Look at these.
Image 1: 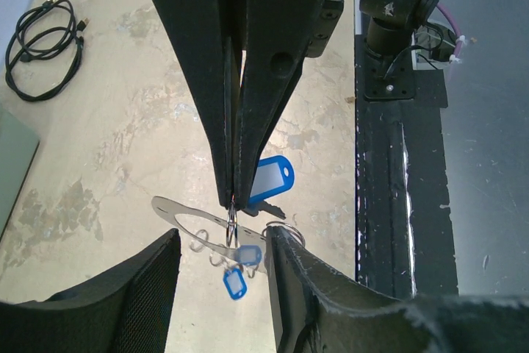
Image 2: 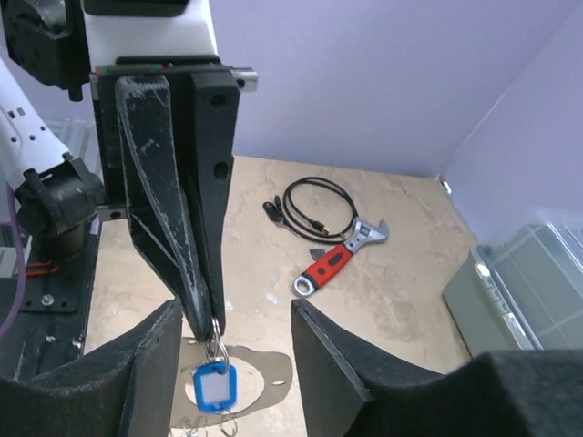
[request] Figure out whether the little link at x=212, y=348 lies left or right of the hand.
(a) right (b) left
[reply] (b)
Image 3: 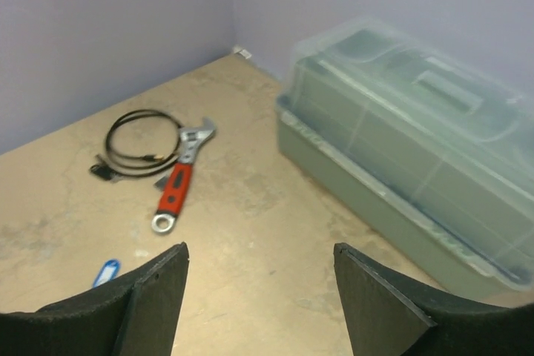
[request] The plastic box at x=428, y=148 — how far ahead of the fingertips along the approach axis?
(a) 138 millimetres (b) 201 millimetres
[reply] (b)
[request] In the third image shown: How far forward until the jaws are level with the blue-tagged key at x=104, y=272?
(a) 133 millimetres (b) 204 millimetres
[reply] (a)
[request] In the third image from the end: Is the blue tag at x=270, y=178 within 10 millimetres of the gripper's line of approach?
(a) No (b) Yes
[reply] (a)
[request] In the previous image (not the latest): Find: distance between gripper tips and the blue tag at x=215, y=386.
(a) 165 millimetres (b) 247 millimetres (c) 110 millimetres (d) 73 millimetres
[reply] (d)
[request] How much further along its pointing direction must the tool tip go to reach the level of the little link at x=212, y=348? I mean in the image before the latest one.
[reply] 7 millimetres
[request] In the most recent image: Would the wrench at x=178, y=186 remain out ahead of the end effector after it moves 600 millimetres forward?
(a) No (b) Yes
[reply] (a)
